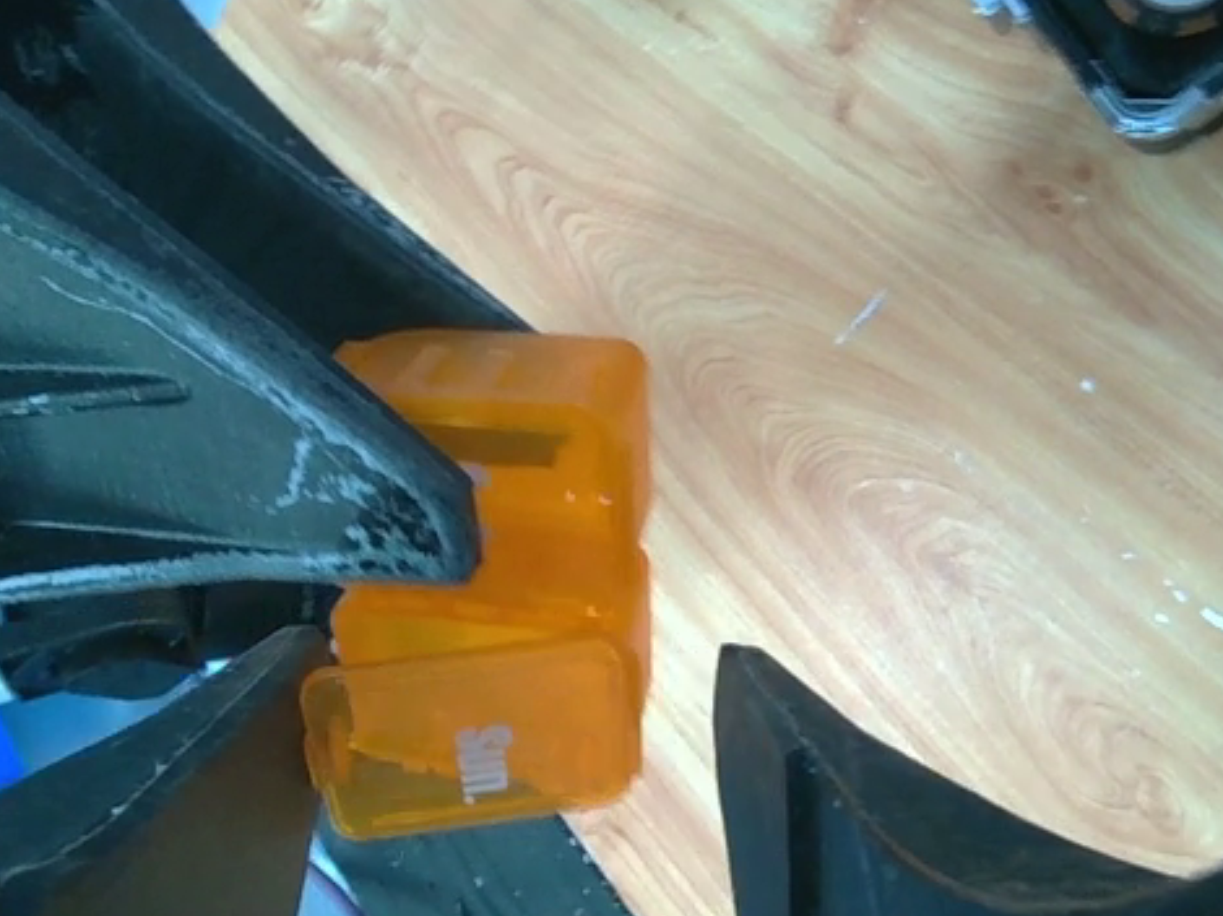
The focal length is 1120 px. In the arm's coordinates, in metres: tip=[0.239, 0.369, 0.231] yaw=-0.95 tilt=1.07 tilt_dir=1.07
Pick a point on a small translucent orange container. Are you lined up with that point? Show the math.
Small translucent orange container: at (472, 711)
Where the gripper would land, going straight down: (519, 656)
Offset right in the image ~ 0.006 m (measured in the arm's xy plane; from this camera angle, the point appears left of the landing spot)
Offset up in the image ~ -0.005 m
Image right, in the arm's axes = (cos(yaw), sin(yaw)) = (cos(-0.95), sin(-0.95)) = (0.582, -0.813)
Image up, in the arm's axes = (-sin(yaw), cos(yaw)) = (0.813, 0.582)
Move = offset right * image right + offset up * image up = 0.006 * (0.582, -0.813) + (-0.005) * (0.813, 0.582) = (-0.001, -0.008) m
Target = tip + move = (0.239, 0.369) + (-0.001, -0.008) = (0.238, 0.361) m
Length of the move = sqrt((-0.001)**2 + (-0.008)**2) = 0.008 m
Lined up (within 0.02 m)? 0.008 < 0.02, so yes
